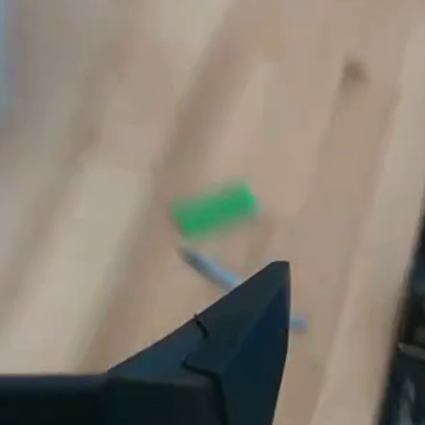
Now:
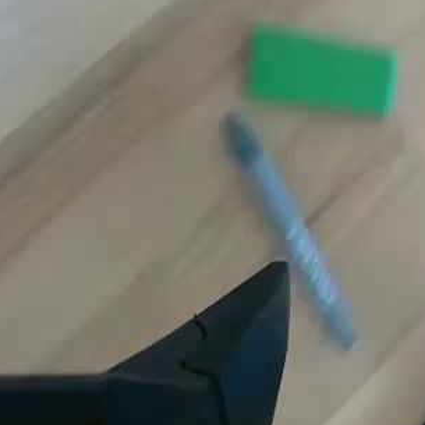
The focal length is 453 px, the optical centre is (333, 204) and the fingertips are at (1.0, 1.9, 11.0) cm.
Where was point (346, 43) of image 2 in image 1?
[220, 188]
